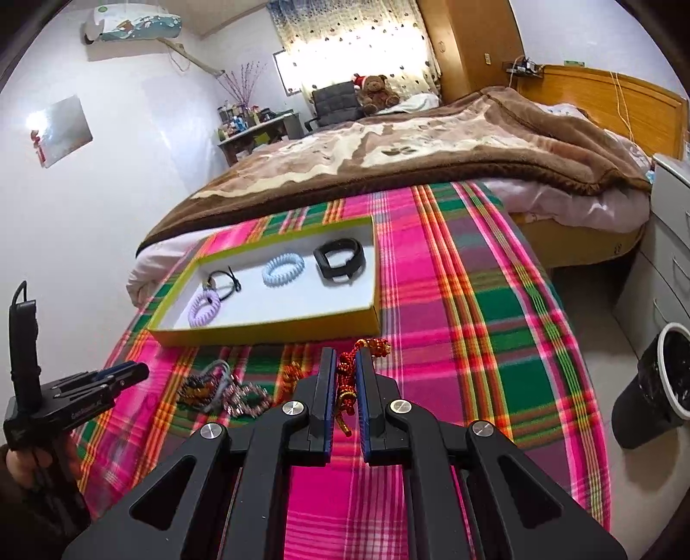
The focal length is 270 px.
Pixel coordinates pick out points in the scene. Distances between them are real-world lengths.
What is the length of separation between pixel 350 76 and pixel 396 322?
2.712 m

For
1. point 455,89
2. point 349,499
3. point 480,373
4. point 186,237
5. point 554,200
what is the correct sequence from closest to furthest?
point 349,499 < point 480,373 < point 554,200 < point 186,237 < point 455,89

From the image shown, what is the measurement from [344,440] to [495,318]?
0.148m

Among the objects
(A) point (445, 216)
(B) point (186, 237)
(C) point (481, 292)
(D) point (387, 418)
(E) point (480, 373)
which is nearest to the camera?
(D) point (387, 418)

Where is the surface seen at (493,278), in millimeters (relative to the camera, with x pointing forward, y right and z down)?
(218, 139, -10)

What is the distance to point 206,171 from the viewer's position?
1948 millimetres

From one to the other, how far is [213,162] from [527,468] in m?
2.636

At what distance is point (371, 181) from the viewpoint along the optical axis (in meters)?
0.525

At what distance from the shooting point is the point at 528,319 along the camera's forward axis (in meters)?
0.176

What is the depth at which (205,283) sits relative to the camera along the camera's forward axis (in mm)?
332

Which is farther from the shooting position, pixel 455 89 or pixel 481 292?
pixel 455 89

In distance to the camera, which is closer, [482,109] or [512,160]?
[512,160]

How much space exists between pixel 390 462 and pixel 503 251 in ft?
0.820

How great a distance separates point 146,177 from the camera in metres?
1.320

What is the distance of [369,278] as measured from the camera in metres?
0.268

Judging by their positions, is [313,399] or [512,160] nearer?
[313,399]

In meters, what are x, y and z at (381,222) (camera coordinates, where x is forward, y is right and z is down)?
(0.348, 0.052, -0.091)

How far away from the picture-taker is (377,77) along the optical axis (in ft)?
6.119

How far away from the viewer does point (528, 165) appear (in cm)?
41.5

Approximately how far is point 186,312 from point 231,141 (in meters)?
2.523

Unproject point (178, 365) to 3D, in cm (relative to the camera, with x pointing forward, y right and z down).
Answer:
(24.9, -18.4, 8.5)

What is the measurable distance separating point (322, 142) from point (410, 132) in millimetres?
457

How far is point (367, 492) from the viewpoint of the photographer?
0.125 m
